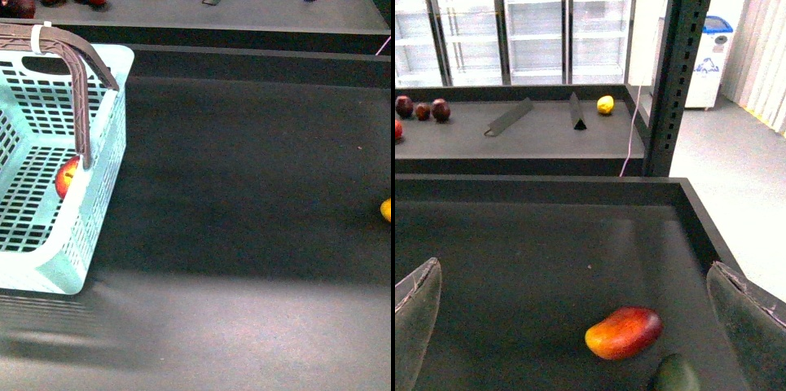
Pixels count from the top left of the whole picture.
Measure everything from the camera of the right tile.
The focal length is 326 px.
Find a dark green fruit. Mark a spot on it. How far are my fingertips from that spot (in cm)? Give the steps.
Where the fingertips would meet: at (572, 272), depth ~ 10.0 cm
Dark green fruit: at (677, 376), depth ~ 41.3 cm
Forward = object depth - fingertip depth = 41.3 - 10.0 = 31.3 cm
Right of the fingertips ~ 15.9 cm
Down from the fingertips ~ 20.4 cm
Straight-line distance = sqrt(forward**2 + right**2 + down**2) = sqrt(31.3**2 + 15.9**2 + 20.4**2) = 40.6 cm
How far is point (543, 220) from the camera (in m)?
0.78
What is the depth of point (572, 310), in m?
0.56
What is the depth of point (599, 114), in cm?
136.0
